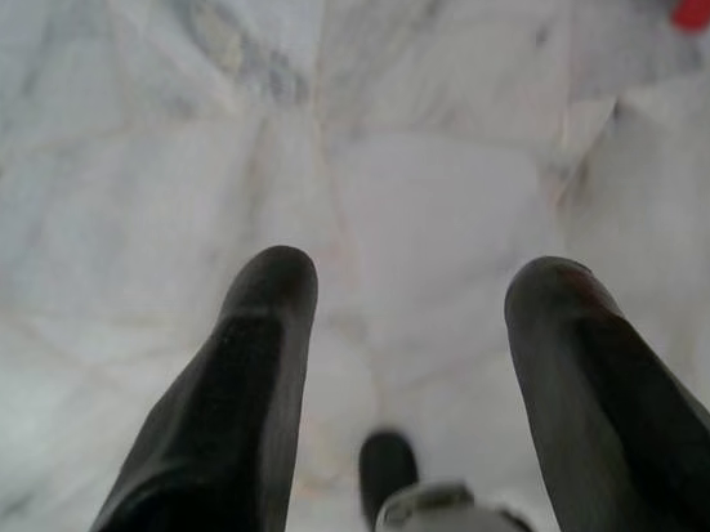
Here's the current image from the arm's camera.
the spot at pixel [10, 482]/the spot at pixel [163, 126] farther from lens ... spot at pixel [163, 126]
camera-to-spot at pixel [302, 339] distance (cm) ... 9
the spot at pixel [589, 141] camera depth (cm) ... 77
